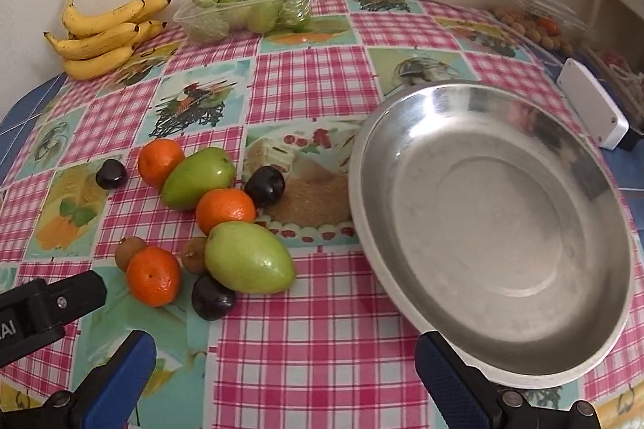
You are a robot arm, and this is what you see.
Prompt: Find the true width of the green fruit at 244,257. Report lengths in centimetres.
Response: It's about 4.7 cm across.

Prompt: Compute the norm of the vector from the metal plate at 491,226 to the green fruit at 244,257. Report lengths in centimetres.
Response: Straight line: 17.0 cm.

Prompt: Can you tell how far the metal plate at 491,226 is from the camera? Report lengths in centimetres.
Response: Looks like 18.1 cm.

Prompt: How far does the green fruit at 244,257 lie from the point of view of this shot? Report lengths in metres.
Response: Its depth is about 0.161 m.

